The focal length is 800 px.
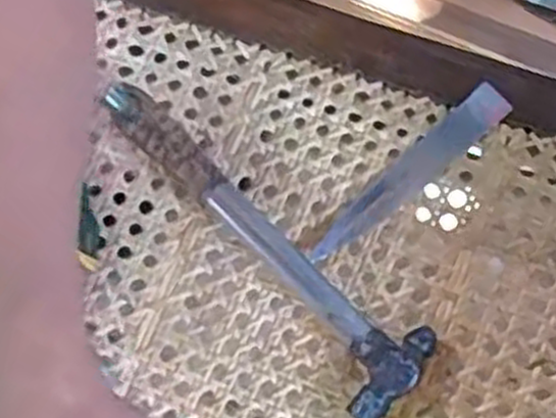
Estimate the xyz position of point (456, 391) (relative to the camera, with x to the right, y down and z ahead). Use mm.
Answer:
(95, 98, 419)

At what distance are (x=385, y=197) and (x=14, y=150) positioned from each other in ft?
0.642

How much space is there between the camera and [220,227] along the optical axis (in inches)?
18.39

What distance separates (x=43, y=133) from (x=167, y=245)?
12.7 cm

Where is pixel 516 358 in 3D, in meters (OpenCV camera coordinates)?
(0.128, 0.080, 0.417)

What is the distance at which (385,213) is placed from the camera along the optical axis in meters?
0.451

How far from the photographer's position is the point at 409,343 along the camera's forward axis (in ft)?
1.350

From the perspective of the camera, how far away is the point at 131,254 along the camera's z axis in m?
0.475

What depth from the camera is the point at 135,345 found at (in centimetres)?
46.1

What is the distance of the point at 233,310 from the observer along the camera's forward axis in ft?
1.495

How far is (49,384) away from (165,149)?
0.165 m

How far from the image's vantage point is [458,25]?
749 mm

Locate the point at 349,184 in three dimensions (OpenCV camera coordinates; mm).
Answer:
(41, -14, 459)

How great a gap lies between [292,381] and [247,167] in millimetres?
125

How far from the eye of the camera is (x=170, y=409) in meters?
0.448

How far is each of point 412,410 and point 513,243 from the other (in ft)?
0.348

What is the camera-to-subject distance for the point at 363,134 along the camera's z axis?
464mm
